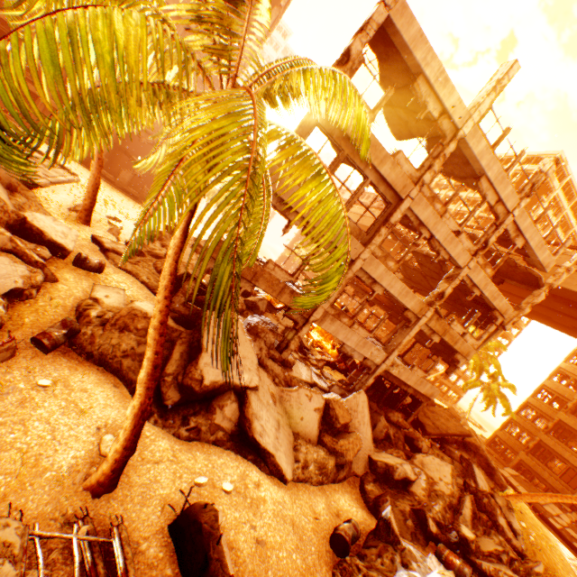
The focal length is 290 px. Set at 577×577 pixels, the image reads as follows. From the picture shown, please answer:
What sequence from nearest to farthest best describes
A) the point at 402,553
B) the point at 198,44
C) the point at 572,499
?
the point at 198,44 → the point at 402,553 → the point at 572,499

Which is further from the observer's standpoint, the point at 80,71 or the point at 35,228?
the point at 35,228

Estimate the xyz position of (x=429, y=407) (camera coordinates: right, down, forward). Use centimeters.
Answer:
(975, 819, 1994)

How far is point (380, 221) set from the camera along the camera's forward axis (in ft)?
37.4

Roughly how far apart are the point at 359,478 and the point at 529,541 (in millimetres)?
16505

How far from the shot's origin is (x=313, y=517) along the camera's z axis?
779cm

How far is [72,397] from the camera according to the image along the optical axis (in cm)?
662

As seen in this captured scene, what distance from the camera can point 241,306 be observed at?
15.3 m

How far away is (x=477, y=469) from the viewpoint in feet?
49.1

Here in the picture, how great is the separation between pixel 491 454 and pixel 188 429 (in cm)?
4628

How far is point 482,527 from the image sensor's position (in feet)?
36.5

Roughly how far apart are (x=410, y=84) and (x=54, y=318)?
1410 centimetres

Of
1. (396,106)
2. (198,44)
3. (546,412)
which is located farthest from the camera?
(546,412)

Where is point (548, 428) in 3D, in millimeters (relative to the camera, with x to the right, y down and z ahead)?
(28456, 15337, 31562)

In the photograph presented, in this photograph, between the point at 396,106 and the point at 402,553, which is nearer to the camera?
the point at 402,553

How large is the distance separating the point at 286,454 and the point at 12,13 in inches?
420

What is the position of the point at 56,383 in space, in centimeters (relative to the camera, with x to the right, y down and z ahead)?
(-542, 222, 673)

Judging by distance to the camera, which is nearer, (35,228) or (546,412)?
(35,228)

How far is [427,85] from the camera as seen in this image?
998cm

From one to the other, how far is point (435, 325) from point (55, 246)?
639 inches

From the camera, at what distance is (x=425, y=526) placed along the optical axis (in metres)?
9.50

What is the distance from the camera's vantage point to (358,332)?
1310 cm

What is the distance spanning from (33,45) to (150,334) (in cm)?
390
